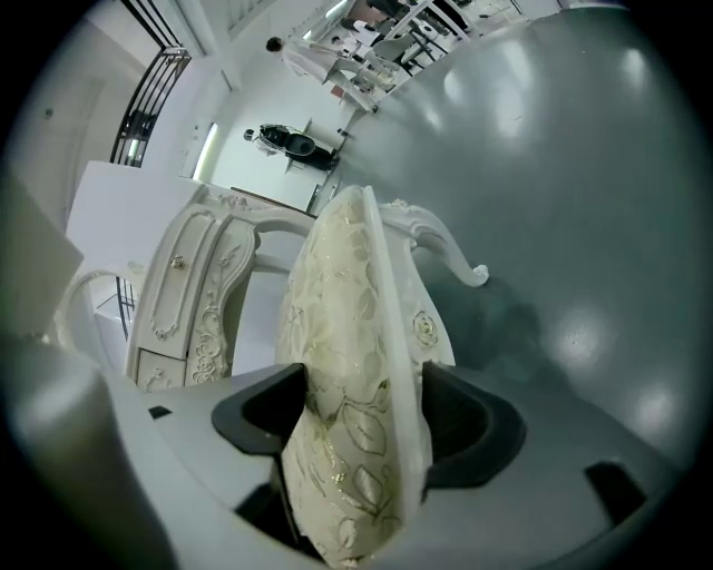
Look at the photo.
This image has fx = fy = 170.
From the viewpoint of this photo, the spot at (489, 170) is 41.7 centimetres away.
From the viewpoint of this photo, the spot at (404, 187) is 80.5 centimetres away.
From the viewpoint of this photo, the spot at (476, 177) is 46.2 centimetres away.
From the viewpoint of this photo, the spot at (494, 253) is 38.3 centimetres away.
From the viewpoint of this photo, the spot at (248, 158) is 246.9 centimetres away.
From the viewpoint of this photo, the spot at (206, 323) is 30.4 centimetres away.
